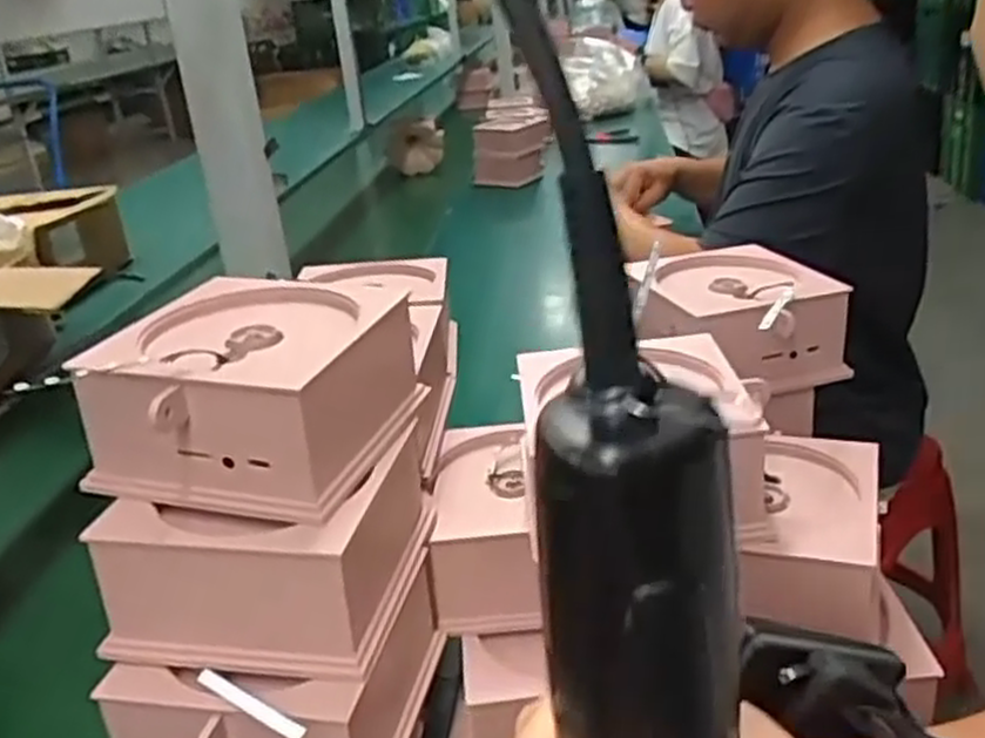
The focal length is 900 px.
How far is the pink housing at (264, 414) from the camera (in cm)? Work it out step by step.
Edge pixels: (75, 394), (423, 394)
True size: about 14.7 cm
Size in the image = 423 - 75 = 348 px
Depth = focal length * true size / size in the image = 900 * 14.7 / 348 = 38.0 cm
